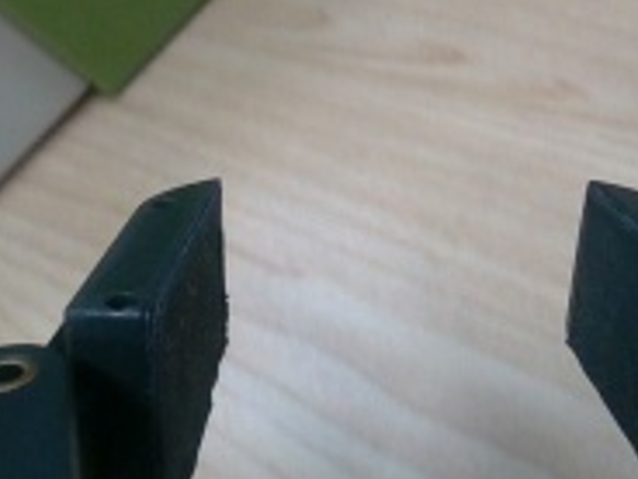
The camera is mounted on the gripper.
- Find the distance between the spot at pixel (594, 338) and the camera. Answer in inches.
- Roughly 3.9 in from the viewpoint.
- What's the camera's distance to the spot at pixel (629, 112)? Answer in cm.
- Its depth is about 21.4 cm.
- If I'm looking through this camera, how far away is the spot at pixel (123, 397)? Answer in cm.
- Its depth is about 7.4 cm.
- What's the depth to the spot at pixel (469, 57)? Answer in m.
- 0.235 m from the camera.
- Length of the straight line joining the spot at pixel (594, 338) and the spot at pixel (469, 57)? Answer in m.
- Estimated: 0.153 m.
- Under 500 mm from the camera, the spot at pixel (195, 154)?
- Yes.
